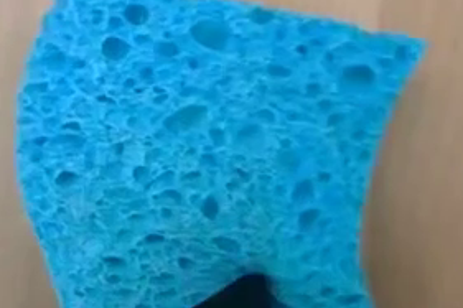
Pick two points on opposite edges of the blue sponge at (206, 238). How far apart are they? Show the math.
Actual size ≈ 5.6 cm
Edge pixels: (34, 224), (357, 251)
Size in pixels = sqrt((357 - 34)^2 + (251 - 224)^2) = 324 px
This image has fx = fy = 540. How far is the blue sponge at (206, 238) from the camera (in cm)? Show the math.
Depth = focal length * actual size / size in pixels = 540 * 5.6 / 324 = 9.3 cm
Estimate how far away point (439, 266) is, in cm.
11.3
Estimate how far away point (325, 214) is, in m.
0.095
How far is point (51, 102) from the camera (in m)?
0.089
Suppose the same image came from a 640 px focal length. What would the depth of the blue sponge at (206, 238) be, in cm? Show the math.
Depth = focal length * actual size / size in pixels = 640 * 5.6 / 324 = 11.1 cm
